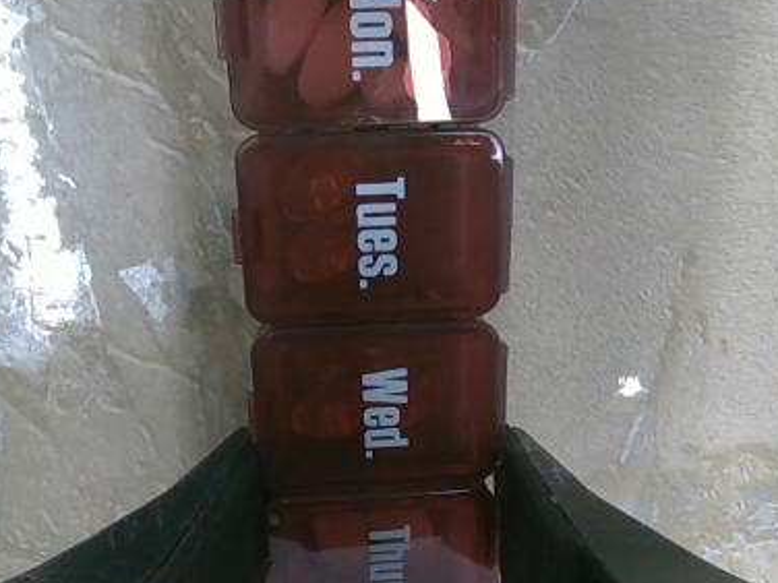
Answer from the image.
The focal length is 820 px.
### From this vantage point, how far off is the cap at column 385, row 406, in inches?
5.0 inches

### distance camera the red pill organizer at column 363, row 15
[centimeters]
10.7 centimeters

